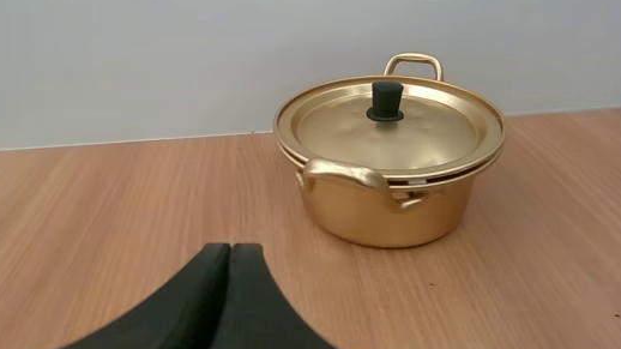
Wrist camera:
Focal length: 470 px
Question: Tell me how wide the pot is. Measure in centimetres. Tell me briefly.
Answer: Around 16.4 cm, I'd say.

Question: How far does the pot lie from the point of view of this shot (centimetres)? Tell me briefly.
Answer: Looks like 28.8 cm.

